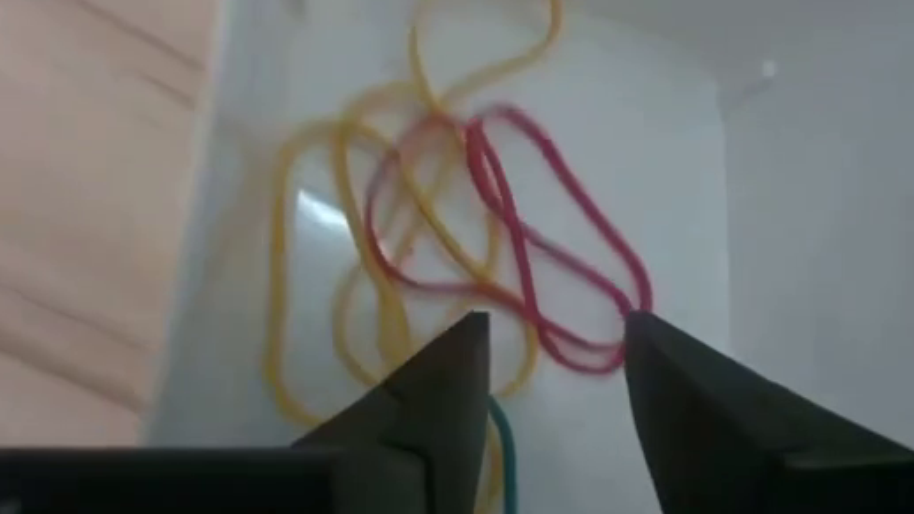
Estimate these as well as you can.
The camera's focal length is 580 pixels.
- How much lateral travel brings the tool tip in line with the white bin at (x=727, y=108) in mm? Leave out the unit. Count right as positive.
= 58
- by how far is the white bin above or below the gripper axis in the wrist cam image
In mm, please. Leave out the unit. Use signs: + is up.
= 30
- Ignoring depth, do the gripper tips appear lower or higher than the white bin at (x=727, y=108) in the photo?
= lower
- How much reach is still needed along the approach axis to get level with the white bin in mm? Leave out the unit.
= 83
